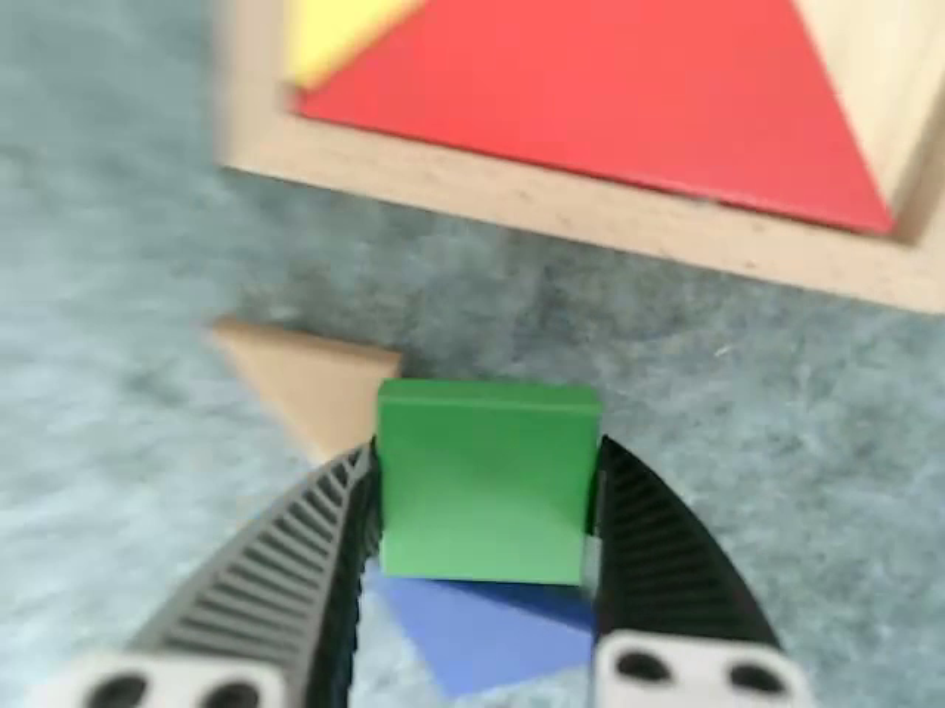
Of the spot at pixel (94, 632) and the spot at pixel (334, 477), the spot at pixel (334, 477) is higher.
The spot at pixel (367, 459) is 0.02 m above the table.
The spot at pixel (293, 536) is 0.04 m above the table.
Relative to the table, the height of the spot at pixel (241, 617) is 0.06 m.
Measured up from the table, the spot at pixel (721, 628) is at 0.06 m.
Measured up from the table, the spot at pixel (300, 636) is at 0.06 m.
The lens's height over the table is 0.12 m.
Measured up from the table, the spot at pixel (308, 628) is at 0.06 m.
